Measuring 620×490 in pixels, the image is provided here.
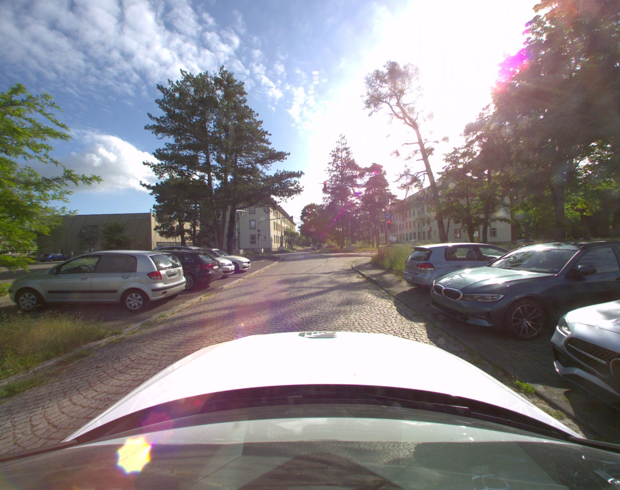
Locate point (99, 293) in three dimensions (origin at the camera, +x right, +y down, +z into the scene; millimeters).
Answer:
(-5249, 1216, 5673)

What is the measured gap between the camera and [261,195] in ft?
81.0

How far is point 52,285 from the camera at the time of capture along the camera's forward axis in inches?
221

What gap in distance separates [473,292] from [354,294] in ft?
11.4

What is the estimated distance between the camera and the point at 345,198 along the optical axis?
4612 cm

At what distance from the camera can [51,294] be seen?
5.61 meters

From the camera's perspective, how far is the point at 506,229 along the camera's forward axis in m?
54.2

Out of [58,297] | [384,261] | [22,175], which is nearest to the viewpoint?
[58,297]

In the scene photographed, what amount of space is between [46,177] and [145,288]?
5.26 meters

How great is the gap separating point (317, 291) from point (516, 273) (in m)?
4.99

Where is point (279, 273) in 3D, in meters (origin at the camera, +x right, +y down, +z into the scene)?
(-1.89, 1.60, 12.75)

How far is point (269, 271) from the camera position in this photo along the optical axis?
14.0 m

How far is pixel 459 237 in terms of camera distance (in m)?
54.2

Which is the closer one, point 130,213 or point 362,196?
point 362,196

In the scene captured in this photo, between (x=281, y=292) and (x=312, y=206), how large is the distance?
187ft

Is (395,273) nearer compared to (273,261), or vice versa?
(395,273)

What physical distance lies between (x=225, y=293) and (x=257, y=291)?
1.14m

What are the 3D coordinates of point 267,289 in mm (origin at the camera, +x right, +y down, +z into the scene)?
(-1641, 1580, 8143)

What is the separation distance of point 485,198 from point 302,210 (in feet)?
159

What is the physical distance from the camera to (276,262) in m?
21.8

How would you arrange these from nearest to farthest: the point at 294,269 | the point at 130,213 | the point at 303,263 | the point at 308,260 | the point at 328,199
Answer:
the point at 294,269
the point at 303,263
the point at 308,260
the point at 328,199
the point at 130,213

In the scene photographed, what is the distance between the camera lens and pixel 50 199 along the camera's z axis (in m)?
8.51

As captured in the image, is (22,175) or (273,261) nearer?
(22,175)
